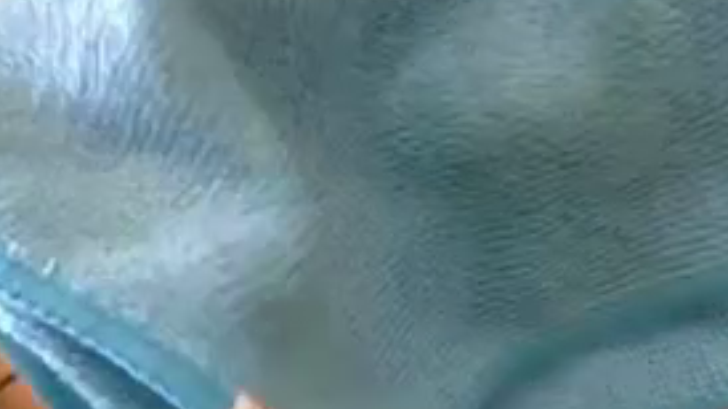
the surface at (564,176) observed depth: 16.6 centimeters
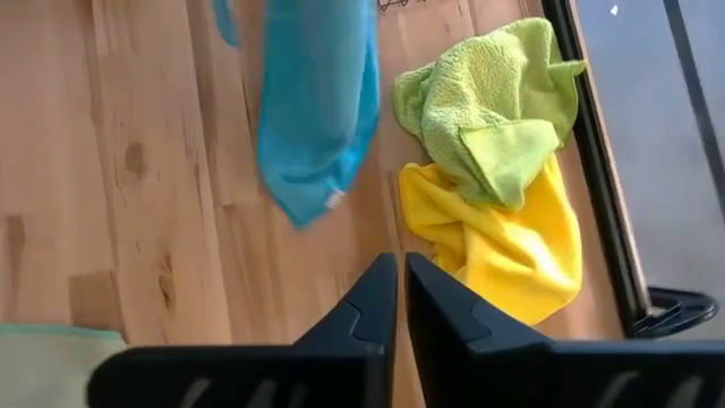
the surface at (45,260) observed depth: 32.7 centimeters
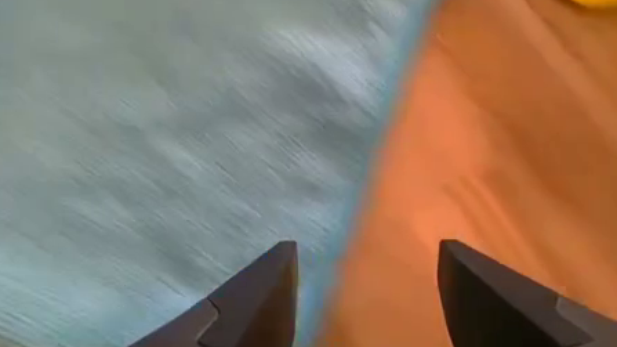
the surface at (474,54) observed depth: 16.0 centimeters
